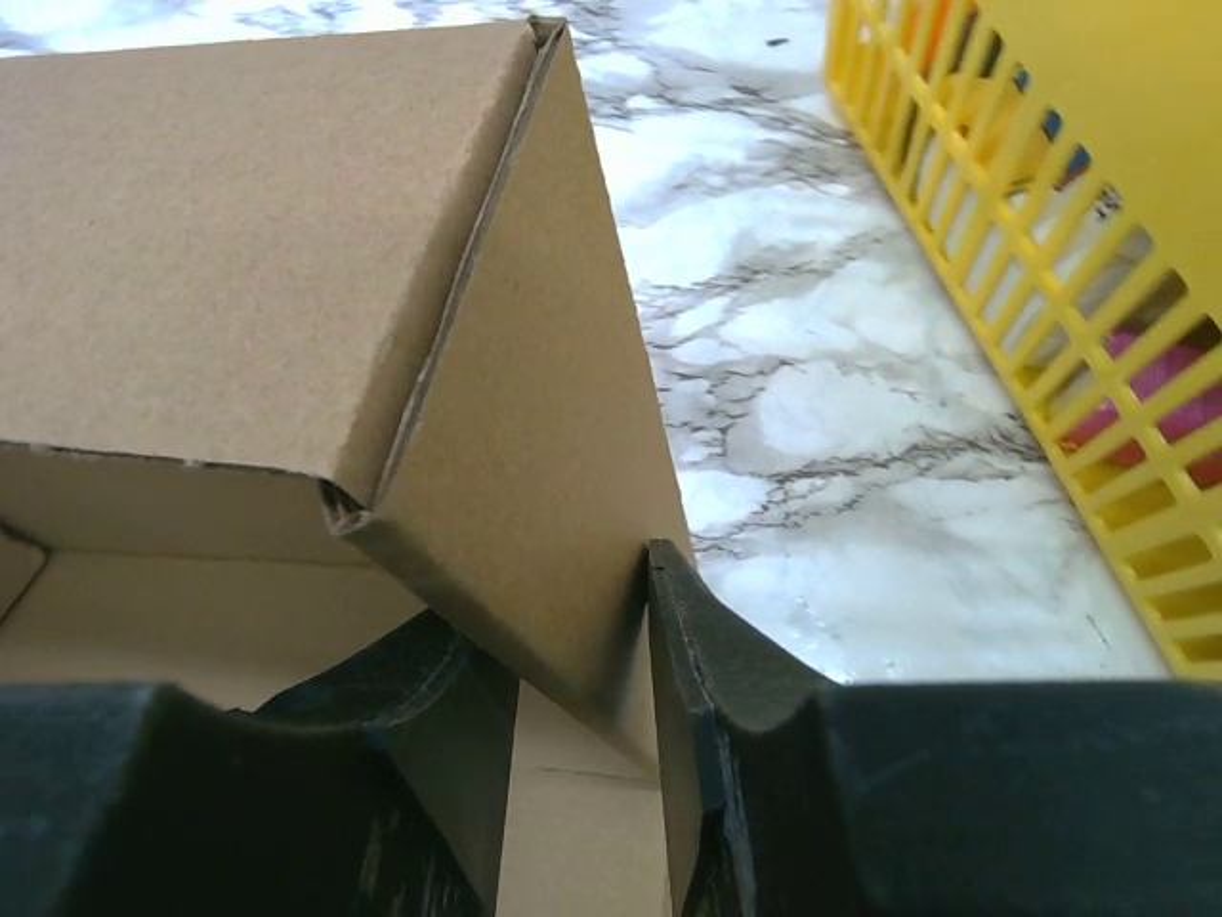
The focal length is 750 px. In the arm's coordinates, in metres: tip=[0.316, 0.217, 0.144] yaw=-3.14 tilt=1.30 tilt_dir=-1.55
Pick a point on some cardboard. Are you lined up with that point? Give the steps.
Cardboard: at (319, 333)
Where the gripper would land if lowered straight down: (585, 561)
Gap right in the picture ≈ -0.017 m
Gap up in the picture ≈ -0.004 m
Picture right, in the arm's axes = (cos(yaw), sin(yaw)) = (cos(-3.14), sin(-3.14)) = (-1.000, -0.002)
Picture up, in the arm's axes = (-sin(yaw), cos(yaw)) = (0.002, -1.000)
Move = gap right × picture right + gap up × picture up = -0.017 × (-1.000, -0.002) + (-0.004) × (0.002, -1.000) = (0.017, 0.004) m
New position = tip + move = (0.316, 0.217) + (0.017, 0.004) = (0.333, 0.221) m
Distance to move = √(0.017² + 0.004²) = 0.017 m
Lined up (within 0.02 m)? 0.017 < 0.02, so yes
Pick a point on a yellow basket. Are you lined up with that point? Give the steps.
Yellow basket: at (1041, 134)
Where the gripper would land if lowered straight down: (585, 561)
Gap right in the picture ≈ 0.135 m
Gap up in the picture ≈ 0.140 m
Picture right, in the arm's axes = (cos(yaw), sin(yaw)) = (cos(-3.14), sin(-3.14)) = (-1.000, -0.002)
Picture up, in the arm's axes = (-sin(yaw), cos(yaw)) = (0.002, -1.000)
Move = gap right × picture right + gap up × picture up = 0.135 × (-1.000, -0.002) + 0.140 × (0.002, -1.000) = (-0.135, -0.140) m
New position = tip + move = (0.316, 0.217) + (-0.135, -0.140) = (0.181, 0.077) m
Distance to move = √((-0.135)² + (-0.140)²) = 0.194 m
Lined up (within 0.02 m)? 0.194 ≥ 0.02, so no
